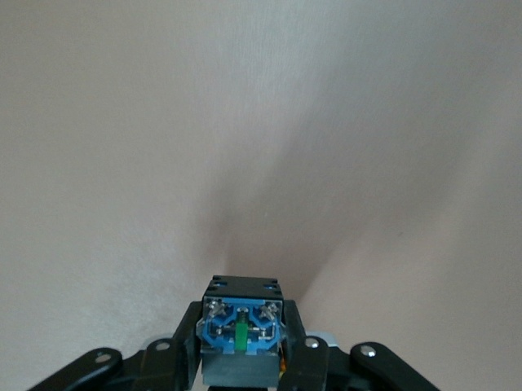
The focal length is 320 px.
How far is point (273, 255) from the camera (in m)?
0.19
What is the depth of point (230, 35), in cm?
17.7
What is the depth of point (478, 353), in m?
0.20
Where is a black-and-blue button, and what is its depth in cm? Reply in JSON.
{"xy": [242, 335], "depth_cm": 12.6}
